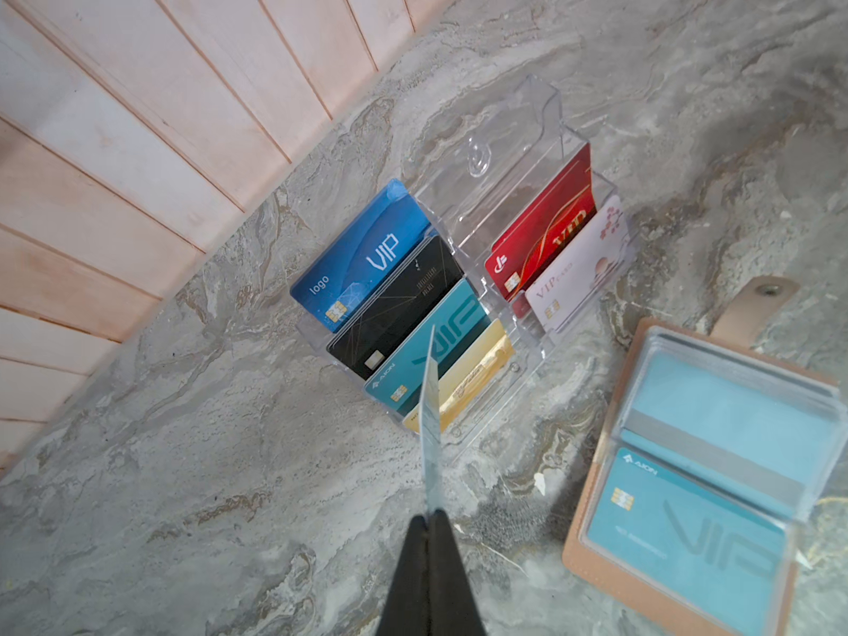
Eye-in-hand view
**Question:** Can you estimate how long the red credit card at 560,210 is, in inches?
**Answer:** 3.5

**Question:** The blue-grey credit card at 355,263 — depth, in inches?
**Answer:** 8.2

